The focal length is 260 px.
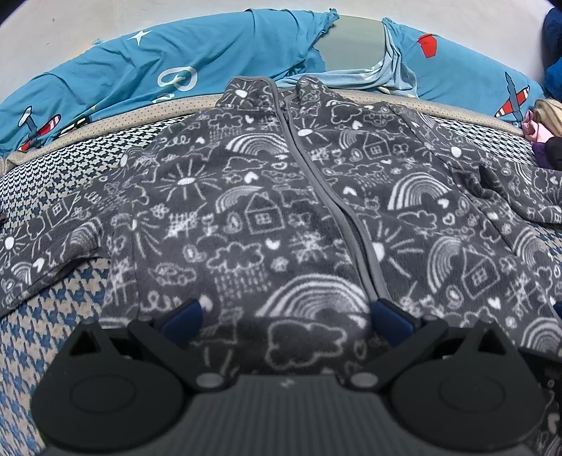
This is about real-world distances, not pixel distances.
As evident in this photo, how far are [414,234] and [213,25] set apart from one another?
448 millimetres

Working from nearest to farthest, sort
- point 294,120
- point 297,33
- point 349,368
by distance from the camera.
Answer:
point 349,368 → point 294,120 → point 297,33

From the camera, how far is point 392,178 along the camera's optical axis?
0.758 feet

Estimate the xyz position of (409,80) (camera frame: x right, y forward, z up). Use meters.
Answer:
(0.226, 0.376, 0.298)

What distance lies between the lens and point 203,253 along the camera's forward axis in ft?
0.574

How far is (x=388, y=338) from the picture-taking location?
4.46 inches

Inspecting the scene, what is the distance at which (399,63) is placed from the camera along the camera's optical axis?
35.7 cm

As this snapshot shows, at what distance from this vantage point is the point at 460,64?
14.33 inches

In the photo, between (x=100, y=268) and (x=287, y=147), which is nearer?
(x=100, y=268)

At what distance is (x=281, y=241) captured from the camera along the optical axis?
18.2 cm

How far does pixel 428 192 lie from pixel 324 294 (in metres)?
0.153

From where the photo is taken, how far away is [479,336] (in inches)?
2.73

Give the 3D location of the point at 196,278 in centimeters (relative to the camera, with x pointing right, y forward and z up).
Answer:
(-5.8, 16.1, -2.4)

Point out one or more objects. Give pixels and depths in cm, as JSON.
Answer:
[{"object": "gray fleece jacket", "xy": [281, 218], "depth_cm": 19.7}]

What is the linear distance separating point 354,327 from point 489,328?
72 millimetres

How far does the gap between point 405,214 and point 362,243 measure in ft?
0.229

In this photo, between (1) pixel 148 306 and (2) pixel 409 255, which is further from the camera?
(2) pixel 409 255

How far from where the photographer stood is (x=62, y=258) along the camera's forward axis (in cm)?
15.1
